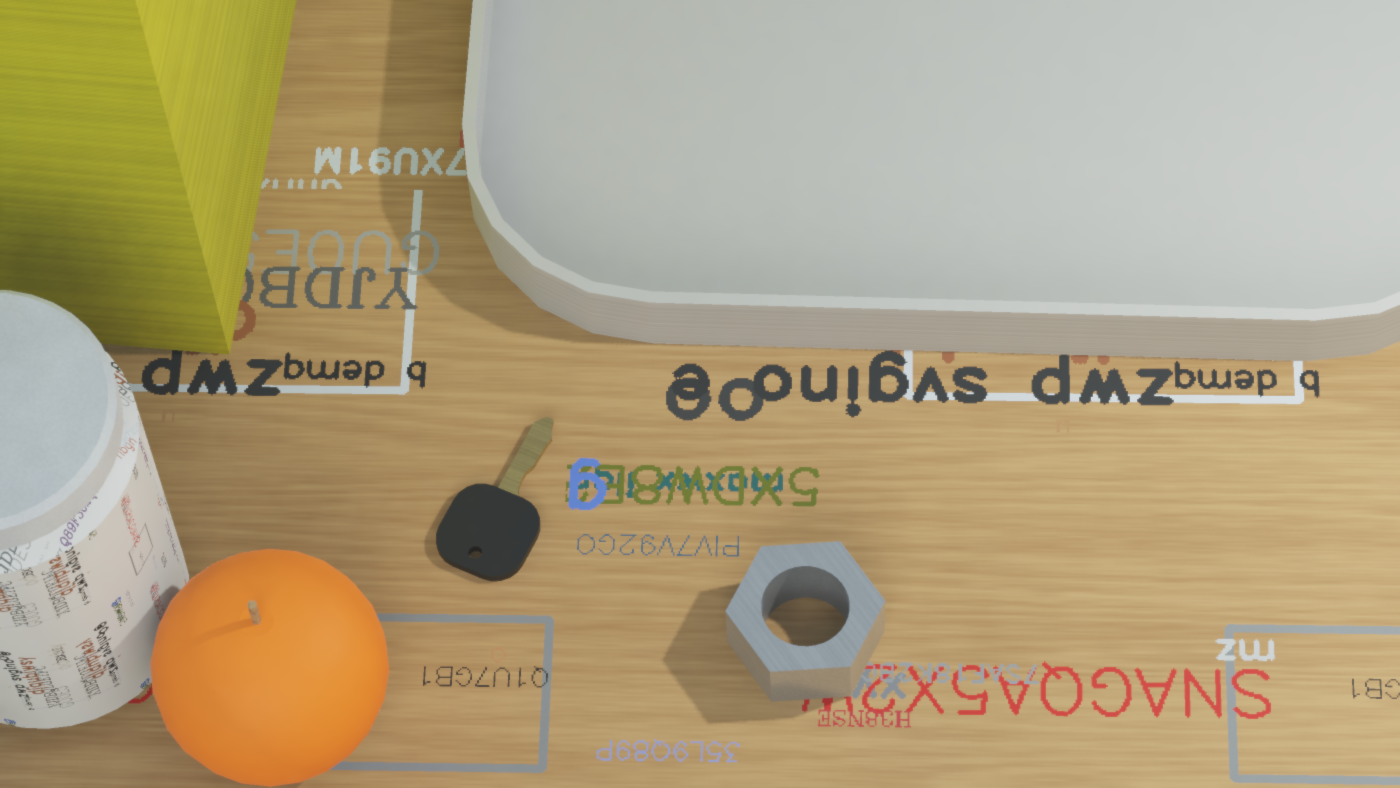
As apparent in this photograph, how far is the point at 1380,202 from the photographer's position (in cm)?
122.5

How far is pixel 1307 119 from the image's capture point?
4.067 feet

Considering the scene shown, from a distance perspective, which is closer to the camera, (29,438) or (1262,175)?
(29,438)

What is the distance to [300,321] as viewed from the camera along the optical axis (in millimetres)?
1220

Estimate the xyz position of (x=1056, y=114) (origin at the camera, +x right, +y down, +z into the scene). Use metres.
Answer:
(0.107, -0.084, 1.243)

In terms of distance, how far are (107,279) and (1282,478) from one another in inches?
13.40

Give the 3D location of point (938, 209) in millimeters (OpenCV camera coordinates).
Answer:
(71, -55, 1228)

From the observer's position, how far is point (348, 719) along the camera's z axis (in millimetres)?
1116

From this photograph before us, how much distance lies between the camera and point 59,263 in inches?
46.38

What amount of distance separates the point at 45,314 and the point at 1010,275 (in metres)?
0.295

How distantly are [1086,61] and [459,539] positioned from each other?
24.4cm

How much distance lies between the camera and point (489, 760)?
1152 mm

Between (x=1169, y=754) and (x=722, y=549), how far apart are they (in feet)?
0.457

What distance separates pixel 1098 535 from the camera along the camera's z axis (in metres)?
1.180

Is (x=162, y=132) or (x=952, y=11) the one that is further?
(x=952, y=11)

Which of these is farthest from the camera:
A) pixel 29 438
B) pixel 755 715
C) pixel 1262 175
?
pixel 1262 175

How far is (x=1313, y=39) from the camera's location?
4.111 feet
